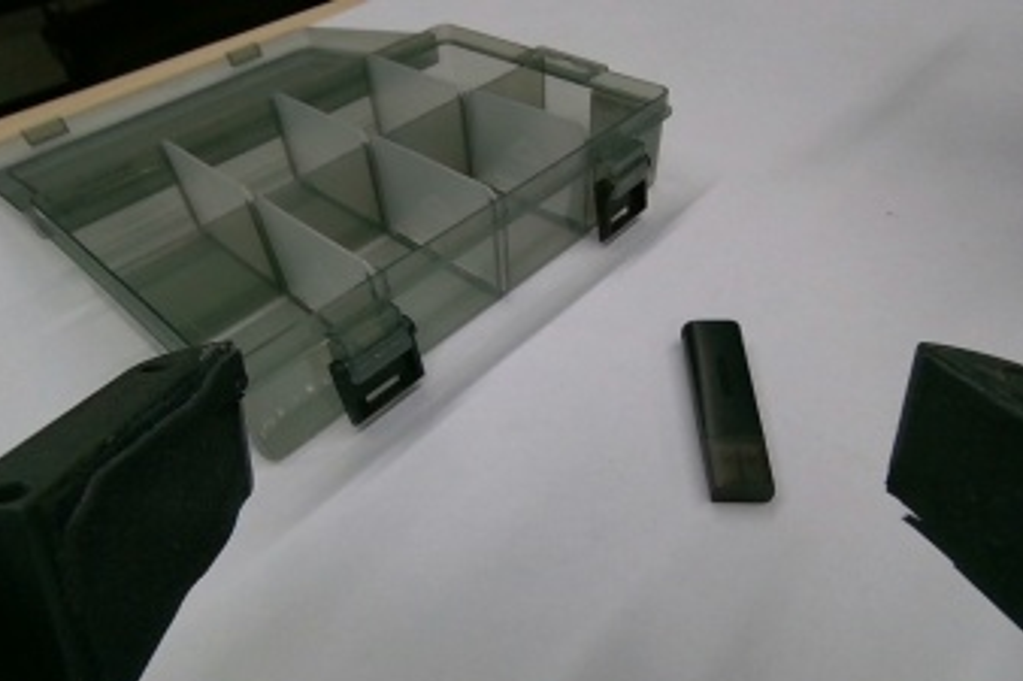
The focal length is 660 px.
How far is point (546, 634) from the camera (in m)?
0.152
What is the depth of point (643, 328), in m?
0.221
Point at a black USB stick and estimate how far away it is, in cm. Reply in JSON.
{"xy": [730, 431], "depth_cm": 17.9}
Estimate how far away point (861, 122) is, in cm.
31.3
